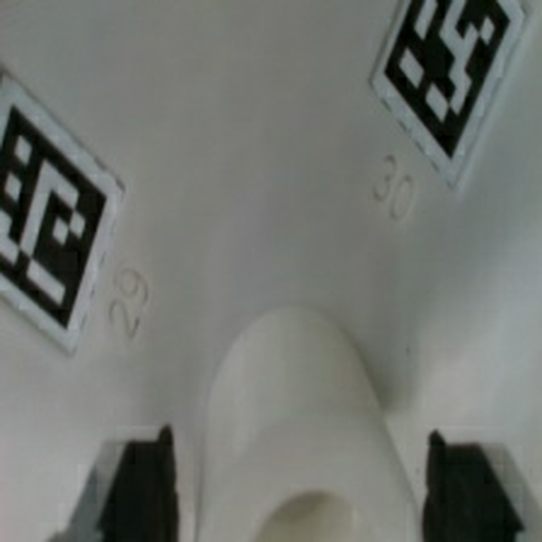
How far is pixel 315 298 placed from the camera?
0.088m

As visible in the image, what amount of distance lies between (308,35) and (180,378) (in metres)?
0.051

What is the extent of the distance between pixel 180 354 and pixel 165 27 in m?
0.039

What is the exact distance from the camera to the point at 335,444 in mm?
61

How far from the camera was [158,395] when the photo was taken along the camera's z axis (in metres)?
0.088

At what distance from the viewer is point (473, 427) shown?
0.099m

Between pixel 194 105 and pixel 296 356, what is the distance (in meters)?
0.035

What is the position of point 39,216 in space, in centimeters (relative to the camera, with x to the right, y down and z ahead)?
(-4.8, -0.6, 7.8)

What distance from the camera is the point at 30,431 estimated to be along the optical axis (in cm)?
8.6

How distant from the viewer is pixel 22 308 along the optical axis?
81mm

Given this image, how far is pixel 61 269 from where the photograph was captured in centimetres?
8.1

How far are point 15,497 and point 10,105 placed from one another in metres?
0.051

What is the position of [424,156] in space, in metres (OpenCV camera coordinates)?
(0.033, -0.014, 0.085)

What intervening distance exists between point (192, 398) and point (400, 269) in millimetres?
51

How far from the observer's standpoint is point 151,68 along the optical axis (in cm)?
7.6

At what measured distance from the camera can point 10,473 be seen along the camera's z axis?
87 mm

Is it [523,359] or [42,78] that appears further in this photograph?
[523,359]

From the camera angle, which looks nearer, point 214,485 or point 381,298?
point 214,485

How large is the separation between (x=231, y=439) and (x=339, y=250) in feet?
0.118

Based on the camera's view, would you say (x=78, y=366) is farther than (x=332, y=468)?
Yes

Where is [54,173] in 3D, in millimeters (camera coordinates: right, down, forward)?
(-44, -11, 77)
